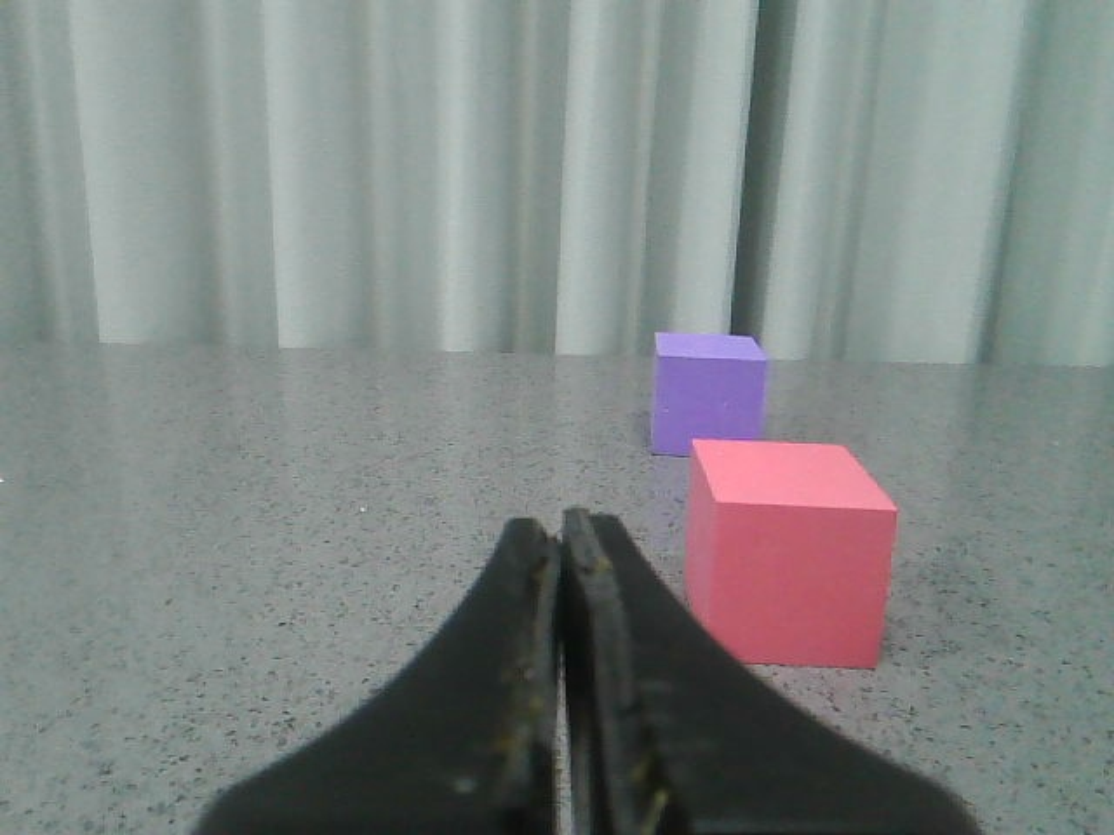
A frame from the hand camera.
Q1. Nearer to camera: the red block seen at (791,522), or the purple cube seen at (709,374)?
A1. The red block.

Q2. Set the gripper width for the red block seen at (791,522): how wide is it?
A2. About 7.2 cm, judging by the image.

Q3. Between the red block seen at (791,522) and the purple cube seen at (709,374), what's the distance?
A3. My estimate is 20.0 cm.

